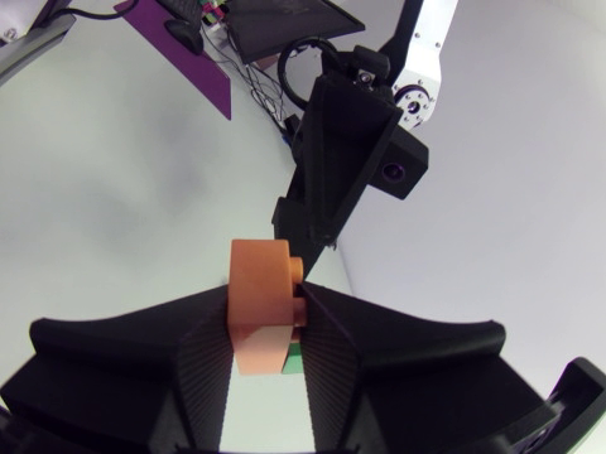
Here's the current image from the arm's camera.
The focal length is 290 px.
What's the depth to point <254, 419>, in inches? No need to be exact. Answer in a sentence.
The distance from the camera to point <254, 419> is 10 in.
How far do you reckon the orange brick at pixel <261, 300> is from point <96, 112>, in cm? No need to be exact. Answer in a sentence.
Going straight from the orange brick at pixel <261, 300> to point <96, 112> covers 27 cm.
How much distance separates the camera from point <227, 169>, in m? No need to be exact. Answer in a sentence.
The z-distance from the camera to point <227, 169> is 0.45 m.
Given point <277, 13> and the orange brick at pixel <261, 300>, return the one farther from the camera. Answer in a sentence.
In this photo, of point <277, 13> and the orange brick at pixel <261, 300>, the more distant one is point <277, 13>.
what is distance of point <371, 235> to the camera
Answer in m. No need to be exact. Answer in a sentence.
From the viewpoint of this photo, point <371, 235> is 0.88 m away.
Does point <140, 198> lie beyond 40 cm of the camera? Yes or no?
no
